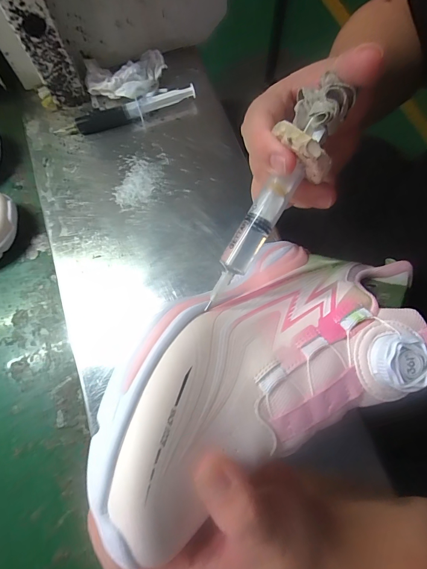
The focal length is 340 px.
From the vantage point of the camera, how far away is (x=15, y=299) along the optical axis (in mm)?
376

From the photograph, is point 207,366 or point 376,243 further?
point 376,243

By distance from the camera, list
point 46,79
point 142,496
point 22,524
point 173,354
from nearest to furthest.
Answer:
point 142,496 → point 173,354 → point 22,524 → point 46,79

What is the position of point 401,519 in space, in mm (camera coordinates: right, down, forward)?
(129, 162, 234)

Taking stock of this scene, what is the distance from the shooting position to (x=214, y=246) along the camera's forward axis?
0.361 m

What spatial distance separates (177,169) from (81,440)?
0.304 metres

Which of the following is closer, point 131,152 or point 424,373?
point 424,373

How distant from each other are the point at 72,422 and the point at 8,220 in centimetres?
22.3

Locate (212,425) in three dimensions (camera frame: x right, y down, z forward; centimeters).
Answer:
(0.0, 6.6, 15.9)

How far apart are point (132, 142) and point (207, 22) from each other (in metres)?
0.177

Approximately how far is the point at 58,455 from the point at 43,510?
4.7cm

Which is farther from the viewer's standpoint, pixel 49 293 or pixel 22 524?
pixel 49 293

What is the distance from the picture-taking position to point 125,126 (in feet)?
1.340

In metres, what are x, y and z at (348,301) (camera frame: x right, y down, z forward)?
(0.082, 0.010, 0.206)

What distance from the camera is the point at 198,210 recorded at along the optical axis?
37.5 centimetres

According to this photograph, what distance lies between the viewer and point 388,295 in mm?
232

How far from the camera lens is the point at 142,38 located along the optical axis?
1.345 ft

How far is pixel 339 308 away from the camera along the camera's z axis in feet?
0.659

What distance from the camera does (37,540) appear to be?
308mm

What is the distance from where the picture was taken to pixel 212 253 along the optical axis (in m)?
0.359

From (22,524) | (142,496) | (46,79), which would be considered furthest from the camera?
(46,79)

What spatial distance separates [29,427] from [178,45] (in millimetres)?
478

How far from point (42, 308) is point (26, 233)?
0.310 feet
